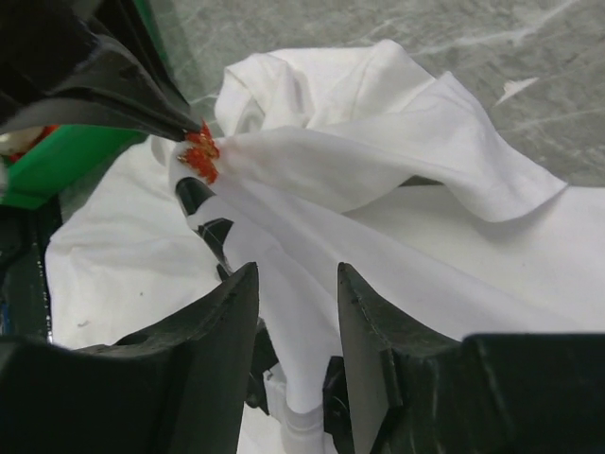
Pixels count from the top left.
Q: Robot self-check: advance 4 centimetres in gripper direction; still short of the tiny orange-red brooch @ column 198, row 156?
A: Yes
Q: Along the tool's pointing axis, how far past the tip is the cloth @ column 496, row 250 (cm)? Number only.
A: 5.1
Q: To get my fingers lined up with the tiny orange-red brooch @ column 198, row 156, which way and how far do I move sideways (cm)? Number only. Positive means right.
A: -6.2
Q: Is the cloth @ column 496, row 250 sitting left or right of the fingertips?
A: right
